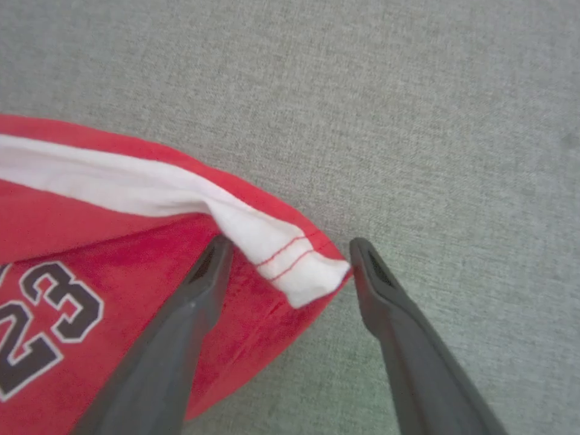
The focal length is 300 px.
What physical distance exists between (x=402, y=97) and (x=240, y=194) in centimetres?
8.0

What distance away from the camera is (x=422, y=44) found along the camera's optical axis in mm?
130

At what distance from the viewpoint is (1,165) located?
0.094m

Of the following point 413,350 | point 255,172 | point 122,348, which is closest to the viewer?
point 413,350

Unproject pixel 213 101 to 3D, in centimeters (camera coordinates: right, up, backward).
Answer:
(-3.1, 4.7, -11.9)

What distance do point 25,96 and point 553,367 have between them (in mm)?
227

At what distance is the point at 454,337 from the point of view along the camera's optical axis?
0.105 metres

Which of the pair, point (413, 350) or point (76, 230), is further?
point (76, 230)

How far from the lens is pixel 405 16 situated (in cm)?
13.3

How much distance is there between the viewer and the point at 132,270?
0.317ft

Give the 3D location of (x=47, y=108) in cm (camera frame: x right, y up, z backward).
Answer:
(-9.8, 4.4, -11.4)

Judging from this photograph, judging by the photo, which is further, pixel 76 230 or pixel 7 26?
pixel 7 26

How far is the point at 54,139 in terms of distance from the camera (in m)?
0.095

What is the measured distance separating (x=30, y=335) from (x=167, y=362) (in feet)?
0.186

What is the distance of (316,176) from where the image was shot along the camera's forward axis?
114 mm

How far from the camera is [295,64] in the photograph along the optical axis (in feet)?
0.407

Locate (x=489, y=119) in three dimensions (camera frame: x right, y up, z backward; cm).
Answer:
(8.1, 4.0, -12.3)

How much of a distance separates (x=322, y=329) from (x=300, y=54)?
0.110m

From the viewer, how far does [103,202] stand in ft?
0.307

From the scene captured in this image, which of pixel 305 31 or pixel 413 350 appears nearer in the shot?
pixel 413 350

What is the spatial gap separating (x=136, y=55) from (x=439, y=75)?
0.420ft

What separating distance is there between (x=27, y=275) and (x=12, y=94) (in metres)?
0.079

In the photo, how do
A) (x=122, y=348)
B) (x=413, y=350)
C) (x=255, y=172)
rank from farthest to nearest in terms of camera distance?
(x=255, y=172) → (x=122, y=348) → (x=413, y=350)
